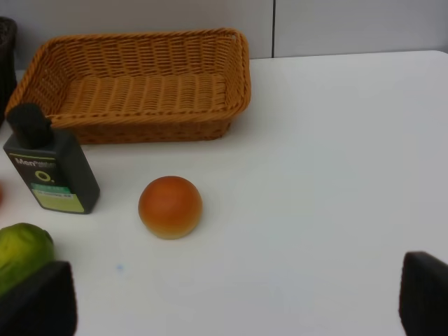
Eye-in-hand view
Question: need to line the fingers up with the pump bottle @ (x=52, y=165), which way, left or right?
Answer: That's left.

Question: how far is the red-yellow fruit @ (x=170, y=207) off the gripper centerline, left or right?
Answer: Looks like 56 mm to the left.

Question: What's the range from the camera to the red-yellow fruit @ (x=170, y=207)?
Answer: I'd estimate 418 mm.

Question: Guess how far the pump bottle @ (x=52, y=165) is from the lens.
Answer: Around 408 mm.

